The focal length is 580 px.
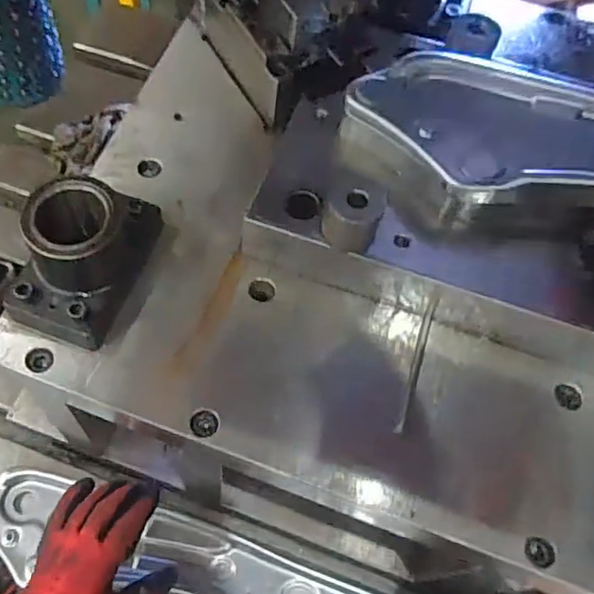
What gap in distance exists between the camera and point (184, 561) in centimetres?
54.6

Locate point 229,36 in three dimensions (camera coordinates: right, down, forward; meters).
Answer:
(-0.068, -0.234, 0.578)

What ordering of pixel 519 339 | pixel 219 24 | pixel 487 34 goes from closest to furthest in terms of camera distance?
pixel 519 339
pixel 487 34
pixel 219 24

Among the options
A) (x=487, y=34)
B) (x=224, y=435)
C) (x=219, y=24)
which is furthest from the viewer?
(x=219, y=24)

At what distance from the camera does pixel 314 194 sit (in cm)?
45.9

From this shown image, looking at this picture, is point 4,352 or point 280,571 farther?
point 280,571

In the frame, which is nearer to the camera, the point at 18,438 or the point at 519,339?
the point at 519,339

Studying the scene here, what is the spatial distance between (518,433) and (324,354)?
0.16 meters

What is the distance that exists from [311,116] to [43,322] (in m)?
0.27

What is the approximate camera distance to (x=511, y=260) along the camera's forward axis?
0.49m

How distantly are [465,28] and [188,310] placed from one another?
32.6 centimetres

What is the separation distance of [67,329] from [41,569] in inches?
7.92

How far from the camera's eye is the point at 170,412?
0.41 m

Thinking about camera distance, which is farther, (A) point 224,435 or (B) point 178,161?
(B) point 178,161

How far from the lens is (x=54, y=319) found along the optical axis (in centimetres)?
41.1

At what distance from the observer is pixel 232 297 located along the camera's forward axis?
0.46 meters

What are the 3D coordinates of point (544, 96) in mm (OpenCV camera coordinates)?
(180, -144, 497)

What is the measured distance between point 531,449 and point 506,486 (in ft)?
0.11

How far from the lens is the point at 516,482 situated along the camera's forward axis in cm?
43.9

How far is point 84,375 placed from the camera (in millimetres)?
421

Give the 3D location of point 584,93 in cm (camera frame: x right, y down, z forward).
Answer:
(20.9, -14.5, 49.9)

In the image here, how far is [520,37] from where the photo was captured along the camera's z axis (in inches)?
25.80

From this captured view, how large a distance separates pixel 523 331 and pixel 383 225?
134 millimetres
